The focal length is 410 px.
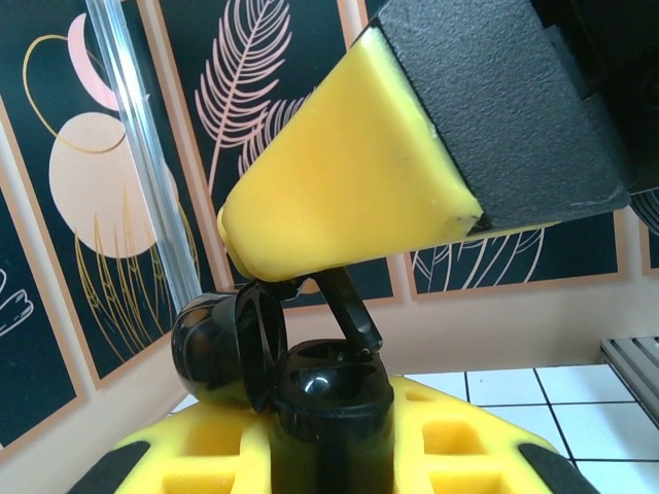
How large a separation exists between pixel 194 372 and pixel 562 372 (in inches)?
25.54

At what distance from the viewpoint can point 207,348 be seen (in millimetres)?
76

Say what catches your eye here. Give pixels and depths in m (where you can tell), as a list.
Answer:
- black earbud (351, 309): 0.078 m
- black charging case (332, 396)

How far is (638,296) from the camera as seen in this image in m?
0.619

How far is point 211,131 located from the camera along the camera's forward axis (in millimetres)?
741

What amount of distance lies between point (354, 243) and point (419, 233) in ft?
0.033

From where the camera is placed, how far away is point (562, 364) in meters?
0.672

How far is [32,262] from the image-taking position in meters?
0.550

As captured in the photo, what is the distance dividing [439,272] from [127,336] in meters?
0.541

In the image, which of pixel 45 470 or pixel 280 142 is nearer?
pixel 280 142

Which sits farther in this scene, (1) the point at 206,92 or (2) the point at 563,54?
(1) the point at 206,92

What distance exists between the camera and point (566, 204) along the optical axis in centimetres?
6.3

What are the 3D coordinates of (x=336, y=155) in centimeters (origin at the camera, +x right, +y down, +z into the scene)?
(0.1, -1.4, 6.1)

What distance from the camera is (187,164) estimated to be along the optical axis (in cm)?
77.1

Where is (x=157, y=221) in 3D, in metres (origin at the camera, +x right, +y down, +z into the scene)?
(-0.330, -0.053, 0.785)

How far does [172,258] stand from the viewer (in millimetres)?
801

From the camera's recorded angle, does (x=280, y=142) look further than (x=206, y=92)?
No

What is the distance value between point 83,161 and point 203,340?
2.308ft
